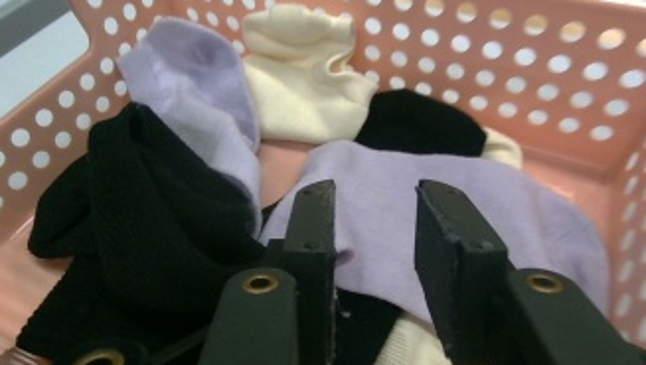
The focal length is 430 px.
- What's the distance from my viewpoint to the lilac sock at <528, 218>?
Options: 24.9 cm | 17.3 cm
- 17.3 cm
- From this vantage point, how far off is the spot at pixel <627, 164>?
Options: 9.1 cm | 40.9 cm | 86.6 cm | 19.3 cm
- 19.3 cm
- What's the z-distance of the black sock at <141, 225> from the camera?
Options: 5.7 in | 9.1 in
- 5.7 in
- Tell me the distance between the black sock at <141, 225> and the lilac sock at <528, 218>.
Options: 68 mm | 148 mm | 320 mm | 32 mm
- 148 mm
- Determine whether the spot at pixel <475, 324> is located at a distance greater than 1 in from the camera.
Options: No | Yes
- Yes
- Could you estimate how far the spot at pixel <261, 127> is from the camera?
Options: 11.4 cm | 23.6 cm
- 23.6 cm
